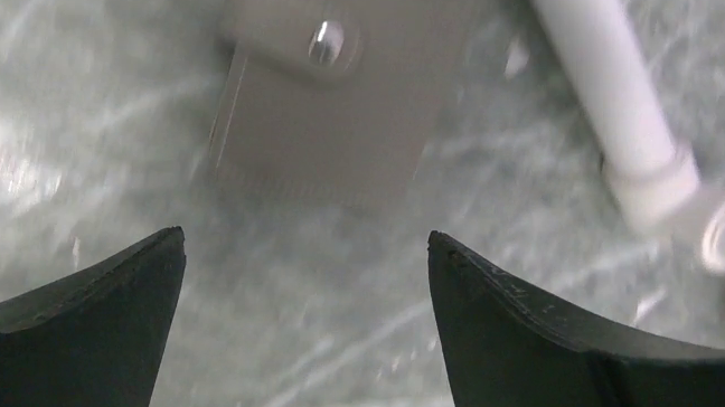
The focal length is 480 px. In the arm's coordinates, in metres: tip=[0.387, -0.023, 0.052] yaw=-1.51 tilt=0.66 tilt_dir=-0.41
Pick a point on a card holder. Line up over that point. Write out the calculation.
Card holder: at (350, 12)
Going straight down, the gripper lands at: (274, 197)
Offset right in the image ~ 0.022 m
Offset up in the image ~ 0.067 m
Image right, in the arm's axes = (cos(yaw), sin(yaw)) = (cos(-1.51), sin(-1.51)) = (0.061, -0.998)
Image up, in the arm's axes = (-sin(yaw), cos(yaw)) = (0.998, 0.061)
Move = offset right * image right + offset up * image up = 0.022 * (0.061, -0.998) + 0.067 * (0.998, 0.061) = (0.068, -0.018) m
New position = tip + move = (0.387, -0.023) + (0.068, -0.018) = (0.455, -0.041) m
Distance to move = sqrt(0.068**2 + (-0.018)**2) = 0.070 m
Lined up before moving (within 0.02 m)? 0.070 >= 0.02, so no
